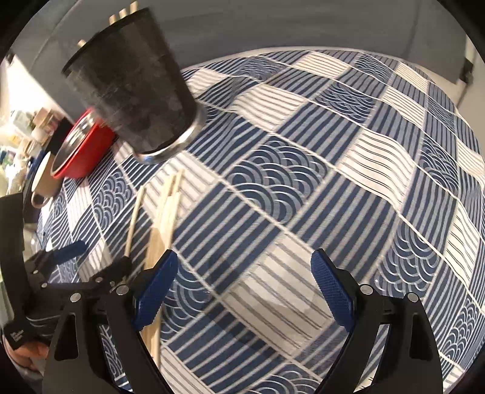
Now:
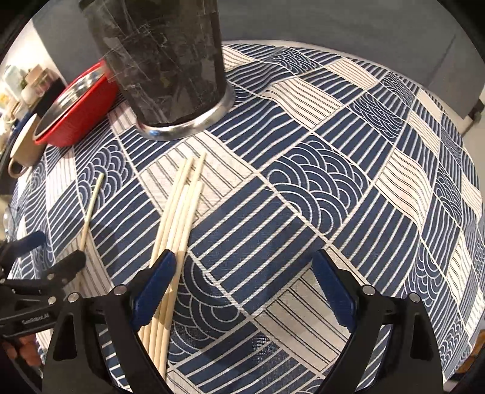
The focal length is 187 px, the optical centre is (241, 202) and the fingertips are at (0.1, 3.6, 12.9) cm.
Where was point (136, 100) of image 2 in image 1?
[125, 137]
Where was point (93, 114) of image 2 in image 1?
[100, 148]
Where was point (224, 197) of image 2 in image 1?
[195, 202]
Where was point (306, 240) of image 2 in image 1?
[264, 230]
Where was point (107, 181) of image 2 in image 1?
[115, 202]
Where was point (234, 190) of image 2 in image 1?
[202, 195]
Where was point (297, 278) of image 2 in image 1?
[257, 264]
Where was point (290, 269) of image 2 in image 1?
[251, 255]
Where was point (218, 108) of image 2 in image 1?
[195, 127]
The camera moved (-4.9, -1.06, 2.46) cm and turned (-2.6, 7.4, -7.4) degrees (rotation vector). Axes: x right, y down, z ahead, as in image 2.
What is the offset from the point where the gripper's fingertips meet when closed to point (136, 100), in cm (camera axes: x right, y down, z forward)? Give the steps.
Match in image 1: (125, 137)
Lens distortion: too large to triangulate
Depth ≈ 12.0 cm
Right of the camera ≈ -8.7 cm
Down from the camera ≈ -8.4 cm
From the fingertips = (right, down, depth) − fingertips = (-8.7, -8.4, 12.0) − (0.1, 3.6, 12.9) = (-8.8, -12.0, -0.9) cm
Between the fingers? no
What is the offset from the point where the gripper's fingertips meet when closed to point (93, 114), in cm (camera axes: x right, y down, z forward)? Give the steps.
Match in image 1: (100, 148)
Lens distortion: significant, but it mostly cancels in the depth
Without the rotation = (100, 148) rotated by (2.6, -7.4, 7.4) degrees = (65, 110)
Shift in x = 65 − 93 = -28 px
Pixels from centre = 65 − 241 = -176 px
Depth = (focal length × move right − pixels from centre × move ahead) ÷ shift = (187 × (-4.9) − (-176) × 2.46) ÷ (-28) = (-916.3 − (-432.96)) ÷ (-28) = -483.34 ÷ (-28) = 17.3 cm
Right of the camera ≈ -20.3 cm
Down from the camera ≈ -12.1 cm
From the fingertips = (right, down, depth) − fingertips = (-20.3, -12.1, 17.3) − (0.1, 3.6, 12.9) = (-20.4, -15.7, 4.4) cm
Between the fingers? no
